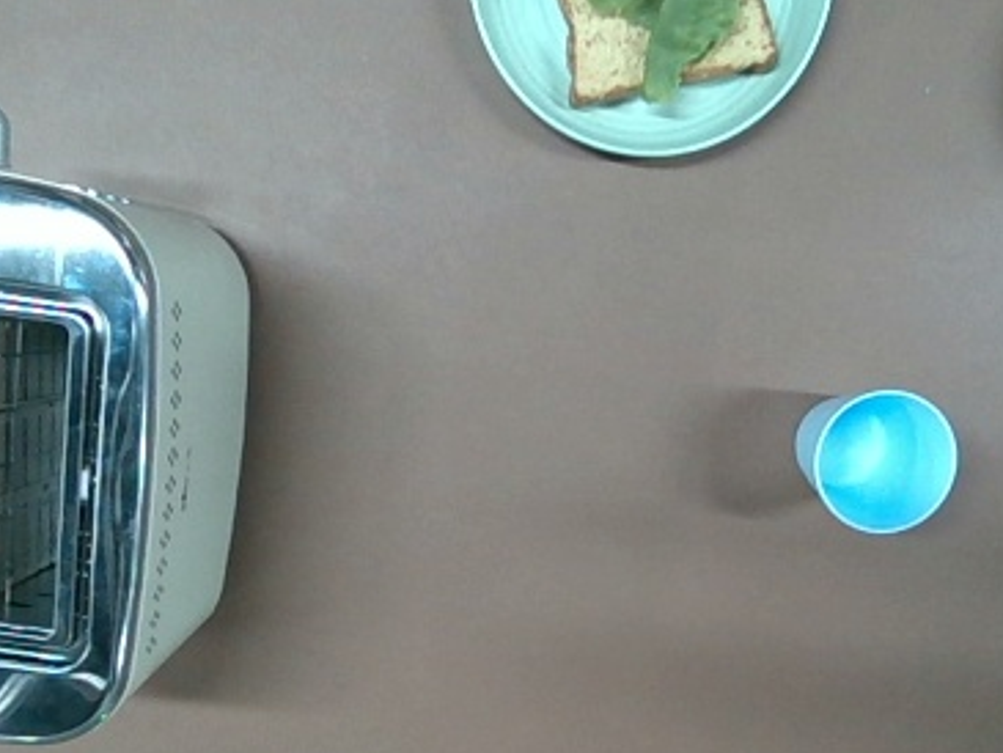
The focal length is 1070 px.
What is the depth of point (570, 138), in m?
0.611
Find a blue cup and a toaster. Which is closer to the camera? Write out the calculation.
Blue cup: at (875, 454), depth ≈ 62.7 cm
Toaster: at (81, 311), depth ≈ 44.4 cm
Compare the depths: 44.4 < 62.7
Closer: toaster
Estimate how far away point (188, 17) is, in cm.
59.2
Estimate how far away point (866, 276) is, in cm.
63.1
